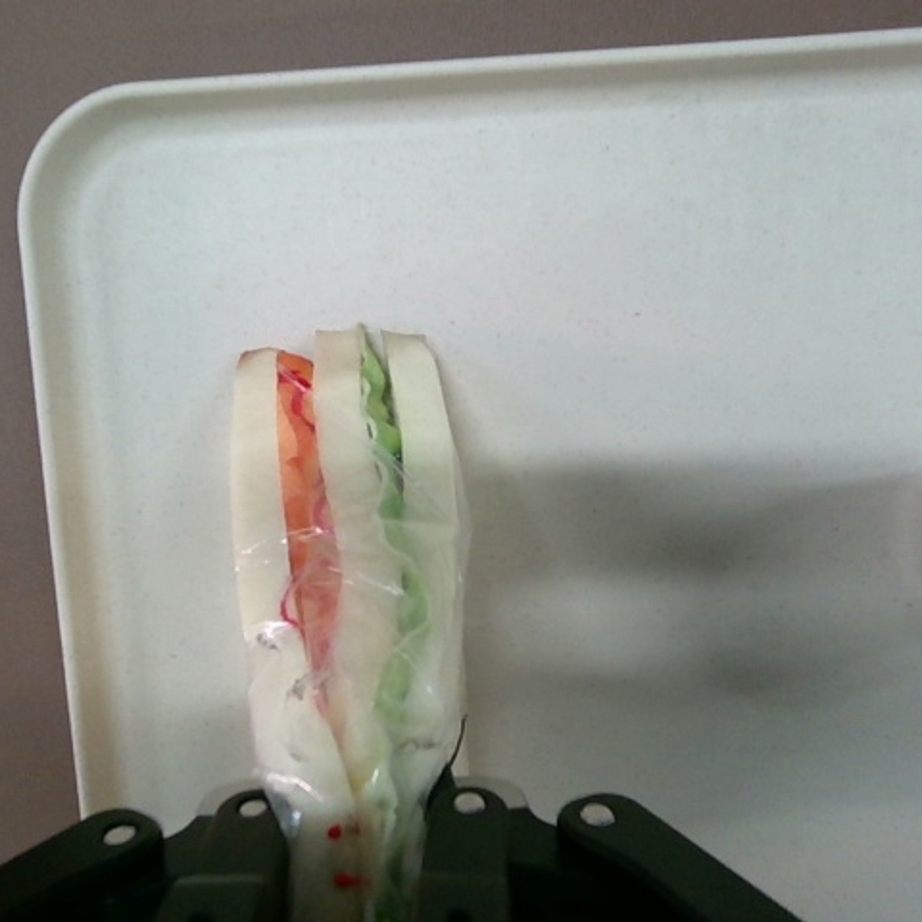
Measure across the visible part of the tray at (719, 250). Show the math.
True size ≈ 18.9 cm
Edge pixels: (522, 58), (522, 792)
Size in the image = 792 - 58 = 734 px
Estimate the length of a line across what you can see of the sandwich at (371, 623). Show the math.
True size ≈ 4.1 cm
Edge pixels: (243, 629), (462, 619)
Size in the image = √((462 - 243)² + (629 - 619)²) = 219 px
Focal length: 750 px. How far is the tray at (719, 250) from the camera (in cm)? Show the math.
Distance = focal length × true size / size in the image = 750 × 18.9 / 734 = 19.3 cm
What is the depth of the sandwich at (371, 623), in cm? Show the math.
Distance = focal length × true size / size in the image = 750 × 4.1 / 219 = 14.0 cm
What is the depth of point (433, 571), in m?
0.145
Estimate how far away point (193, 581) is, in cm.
20.8
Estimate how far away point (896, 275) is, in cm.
17.8
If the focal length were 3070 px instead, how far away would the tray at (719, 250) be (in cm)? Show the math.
Distance = focal length × true size / size in the image = 3070 × 18.9 / 734 = 79.1 cm
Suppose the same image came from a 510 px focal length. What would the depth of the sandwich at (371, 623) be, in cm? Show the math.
Distance = focal length × true size / size in the image = 510 × 4.1 / 219 = 9.5 cm
